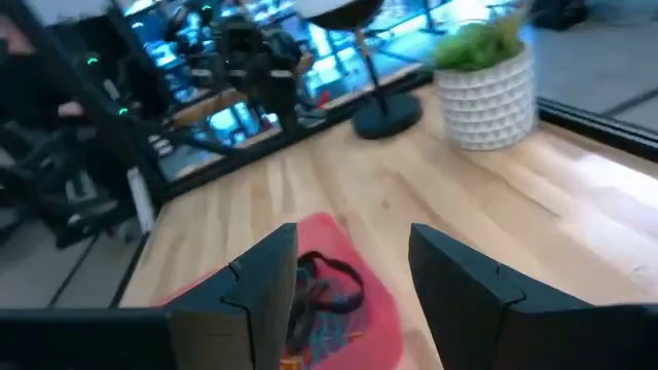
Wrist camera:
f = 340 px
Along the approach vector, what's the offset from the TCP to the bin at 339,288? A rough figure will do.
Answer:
Looks like 9 in.
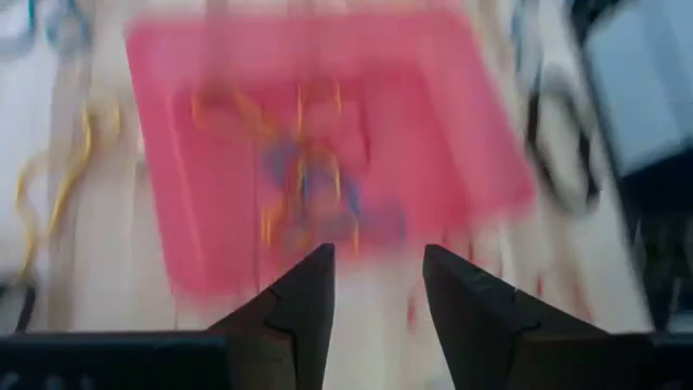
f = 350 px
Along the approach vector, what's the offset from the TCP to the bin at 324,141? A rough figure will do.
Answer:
Looks like 8 in.
